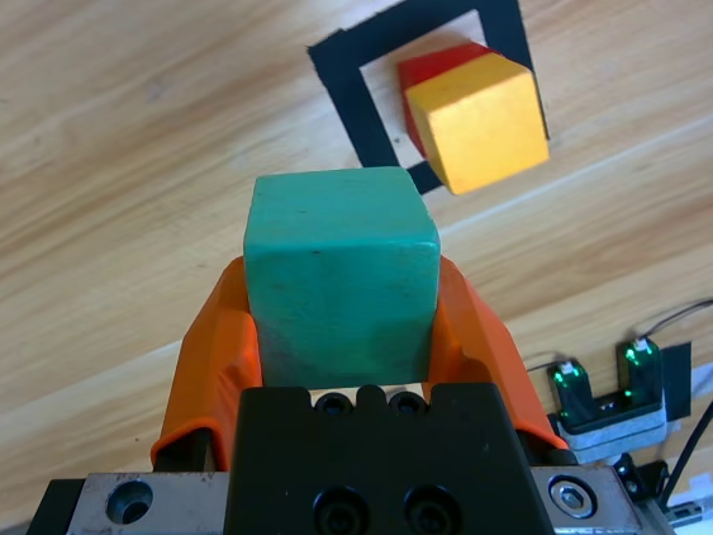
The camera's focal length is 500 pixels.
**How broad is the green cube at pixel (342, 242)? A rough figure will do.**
4 cm wide.

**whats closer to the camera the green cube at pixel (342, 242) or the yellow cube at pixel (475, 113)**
The nearer one is the green cube.

